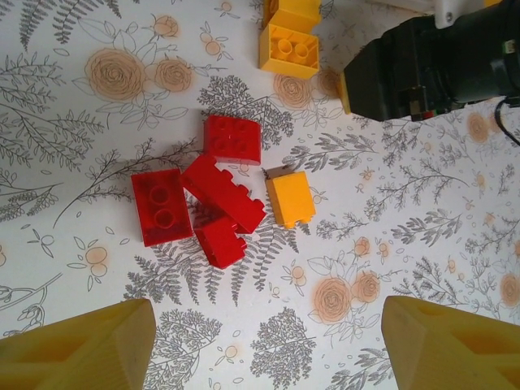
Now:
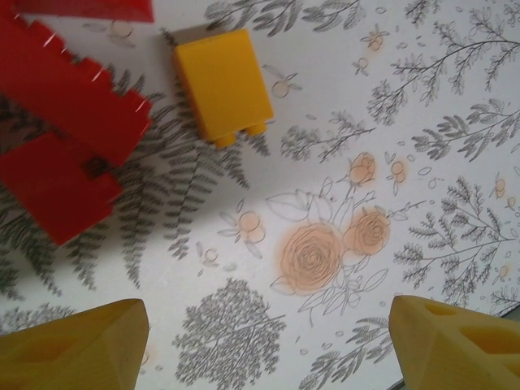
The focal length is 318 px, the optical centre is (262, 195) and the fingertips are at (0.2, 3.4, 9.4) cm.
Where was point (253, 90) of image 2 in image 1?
[306, 200]
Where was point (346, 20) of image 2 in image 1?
[351, 164]
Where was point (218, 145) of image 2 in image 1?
[286, 227]
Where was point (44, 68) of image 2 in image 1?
[226, 188]
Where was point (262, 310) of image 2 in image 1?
[302, 331]
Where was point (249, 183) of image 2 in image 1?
[299, 250]
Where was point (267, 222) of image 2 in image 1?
[307, 274]
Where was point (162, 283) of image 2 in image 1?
[249, 304]
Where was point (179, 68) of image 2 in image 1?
[272, 188]
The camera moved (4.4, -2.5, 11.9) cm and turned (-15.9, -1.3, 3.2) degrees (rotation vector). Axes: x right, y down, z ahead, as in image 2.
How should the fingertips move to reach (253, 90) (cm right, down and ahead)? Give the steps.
In image 1: (306, 200)
Lens distortion: small
With the camera's turn undone = (306, 200) rotated by (15.9, 1.3, -3.2) degrees = (313, 107)
Shift in x = 313 - 253 = 60 px
Pixels from centre = 313 - 262 = 51 px
Depth = (focal length · move right - pixels from centre · move ahead) / shift = (318 · 4.4 - 51 · 11.9) / 60 = (1399.2 - 606.9) / 60 = 792.3 / 60 = 13.2 cm
Right of the camera = (x - centre x) · depth / focal length = (253 - 262) · 13.2 / 318 = -0.4 cm
Down from the camera = (y - centre y) · depth / focal length = (90 - 195) · 13.2 / 318 = -4.4 cm
Offset = (right, down, depth) - fingertips = (-0.4, -4.4, 13.2) - (0.2, 3.4, 9.4) = (-0.6, -7.8, 3.8) cm
Between the fingers? no
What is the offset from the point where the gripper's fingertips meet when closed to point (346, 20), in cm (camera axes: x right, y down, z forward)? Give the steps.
In image 1: (351, 164)
Lens distortion: small
With the camera's turn undone = (351, 164) rotated by (15.9, 1.3, -3.2) degrees = (361, 64)
Shift in y = 64 - 20 = 44 px
Pixels from centre = 64 - 195 = -131 px
Depth = (focal length · move down - pixels from centre · move ahead) / shift = (318 · (-2.5) - (-131) · 11.9) / 44 = (-795 - (-1558.9)) / 44 = 763.9 / 44 = 17.4 cm
Right of the camera = (x - centre x) · depth / focal length = (346 - 262) · 17.4 / 318 = 4.6 cm
Down from the camera = (y - centre y) · depth / focal length = (20 - 195) · 17.4 / 318 = -9.6 cm
Offset = (right, down, depth) - fingertips = (4.6, -9.6, 17.4) - (0.2, 3.4, 9.4) = (4.4, -13.0, 8.0) cm
Between the fingers? no
